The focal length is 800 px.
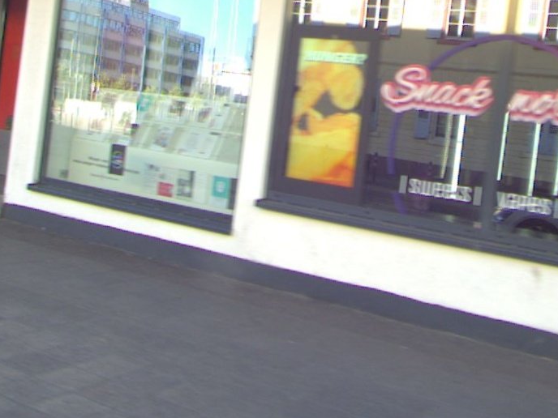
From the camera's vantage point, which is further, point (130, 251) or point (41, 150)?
point (41, 150)

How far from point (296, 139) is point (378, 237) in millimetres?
1158

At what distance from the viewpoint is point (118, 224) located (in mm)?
7999

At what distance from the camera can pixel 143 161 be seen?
842 centimetres

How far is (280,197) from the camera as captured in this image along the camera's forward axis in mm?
7040

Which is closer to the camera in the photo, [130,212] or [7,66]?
[130,212]

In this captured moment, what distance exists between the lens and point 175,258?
760 centimetres

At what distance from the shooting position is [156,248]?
7751 mm

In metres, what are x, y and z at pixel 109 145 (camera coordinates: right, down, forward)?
(-1.84, -0.67, 8.68)

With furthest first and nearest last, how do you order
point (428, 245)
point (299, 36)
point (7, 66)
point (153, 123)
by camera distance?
1. point (7, 66)
2. point (153, 123)
3. point (299, 36)
4. point (428, 245)

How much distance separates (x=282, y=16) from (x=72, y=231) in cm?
313

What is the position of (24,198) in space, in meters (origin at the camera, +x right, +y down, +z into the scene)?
(-2.76, -0.11, 8.70)

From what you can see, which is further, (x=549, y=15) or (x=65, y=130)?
(x=549, y=15)

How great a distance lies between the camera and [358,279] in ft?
21.9

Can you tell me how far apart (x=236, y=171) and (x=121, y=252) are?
1.35 m

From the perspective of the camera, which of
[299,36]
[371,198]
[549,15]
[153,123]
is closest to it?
[299,36]

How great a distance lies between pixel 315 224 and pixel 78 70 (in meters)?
3.65

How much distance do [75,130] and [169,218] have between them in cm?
215

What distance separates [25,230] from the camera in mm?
8390

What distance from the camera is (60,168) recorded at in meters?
8.92

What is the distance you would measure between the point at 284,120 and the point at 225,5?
8904mm

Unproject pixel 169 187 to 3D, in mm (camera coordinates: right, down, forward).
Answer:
(-1115, -220, 8204)

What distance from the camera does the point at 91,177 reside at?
8.84m
